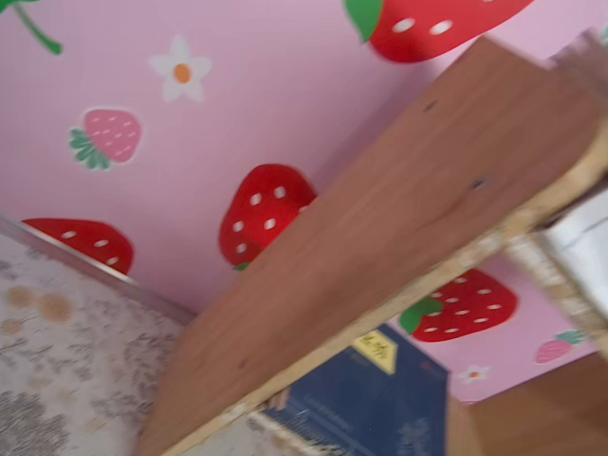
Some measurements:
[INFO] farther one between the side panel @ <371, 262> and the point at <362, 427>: the point at <362, 427>
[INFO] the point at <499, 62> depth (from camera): 0.291 m
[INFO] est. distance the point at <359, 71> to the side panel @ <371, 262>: 0.239 m
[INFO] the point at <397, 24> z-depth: 0.408 m
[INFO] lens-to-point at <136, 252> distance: 0.534 m
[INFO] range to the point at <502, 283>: 0.638 m
